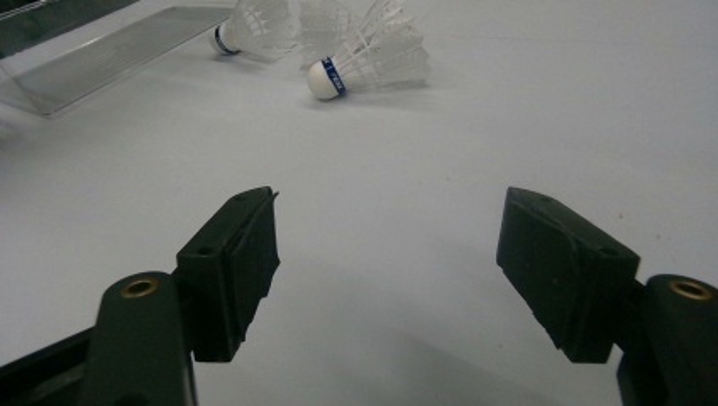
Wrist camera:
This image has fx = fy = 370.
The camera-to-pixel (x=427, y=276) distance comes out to 145 mm.
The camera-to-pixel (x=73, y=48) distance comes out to 453 mm.
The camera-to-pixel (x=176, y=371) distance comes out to 49 mm.
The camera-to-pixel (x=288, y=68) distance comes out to 311 mm.
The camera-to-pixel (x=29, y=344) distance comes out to 149 mm.
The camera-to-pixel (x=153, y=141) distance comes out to 255 mm.
